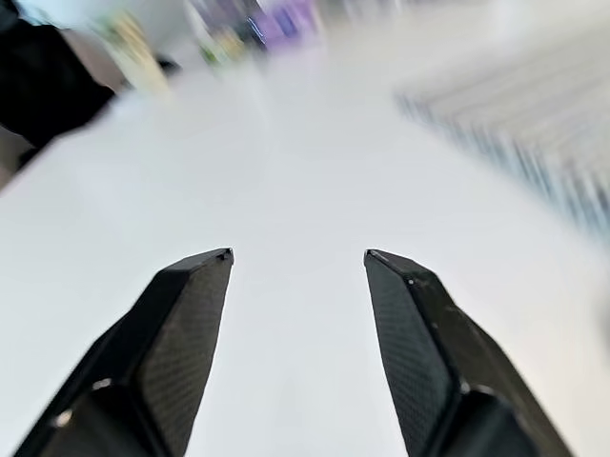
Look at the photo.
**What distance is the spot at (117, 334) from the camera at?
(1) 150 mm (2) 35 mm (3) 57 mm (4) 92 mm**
(3)

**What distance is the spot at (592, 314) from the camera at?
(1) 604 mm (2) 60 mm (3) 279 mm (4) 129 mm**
(4)

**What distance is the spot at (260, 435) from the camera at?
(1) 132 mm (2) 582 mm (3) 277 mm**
(1)

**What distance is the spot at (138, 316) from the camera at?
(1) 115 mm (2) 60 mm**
(2)

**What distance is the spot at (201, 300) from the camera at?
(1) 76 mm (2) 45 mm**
(1)

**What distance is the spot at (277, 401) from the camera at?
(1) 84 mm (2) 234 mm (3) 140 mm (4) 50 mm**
(3)

